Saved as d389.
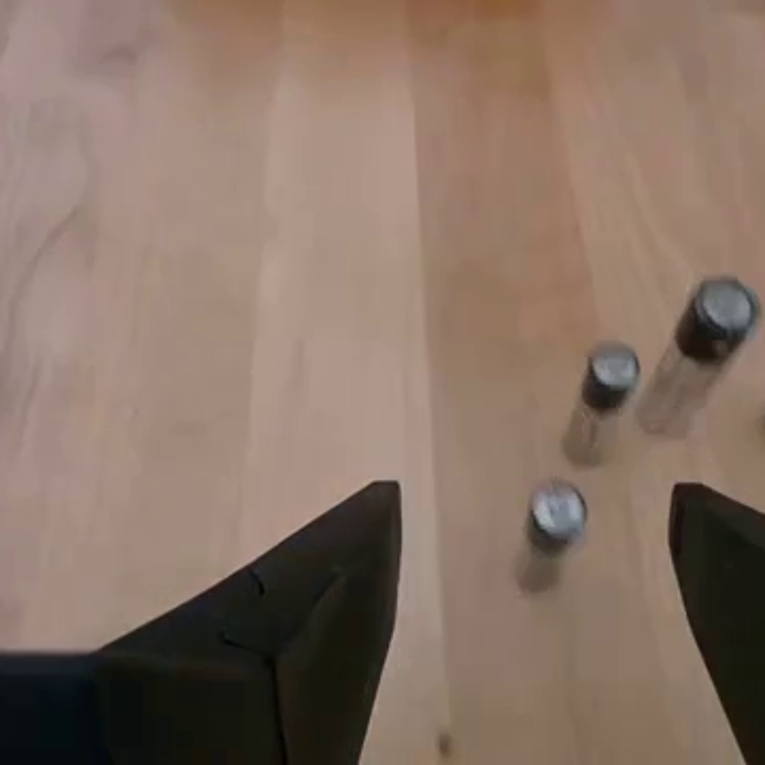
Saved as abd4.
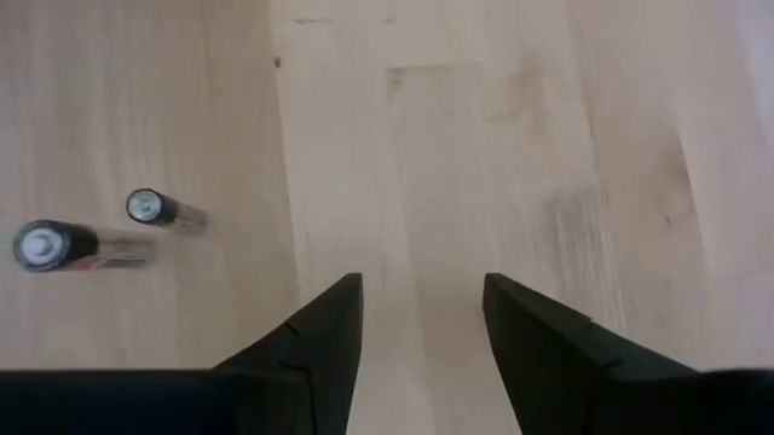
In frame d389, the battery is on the right.
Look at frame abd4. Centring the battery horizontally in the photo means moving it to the right.
